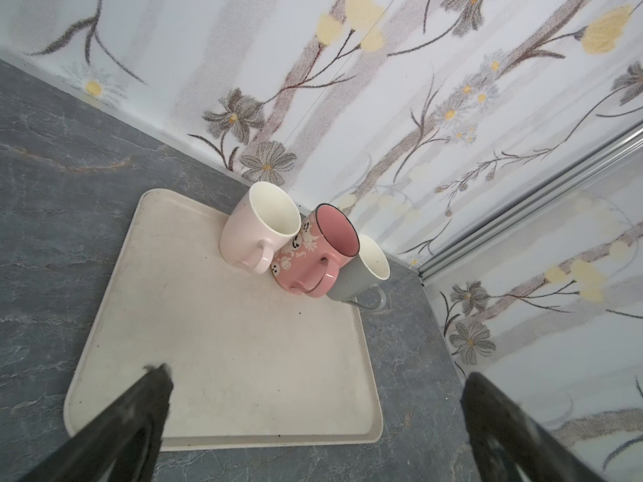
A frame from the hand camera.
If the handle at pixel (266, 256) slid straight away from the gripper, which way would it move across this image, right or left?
left

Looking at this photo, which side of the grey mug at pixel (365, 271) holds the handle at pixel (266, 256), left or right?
left

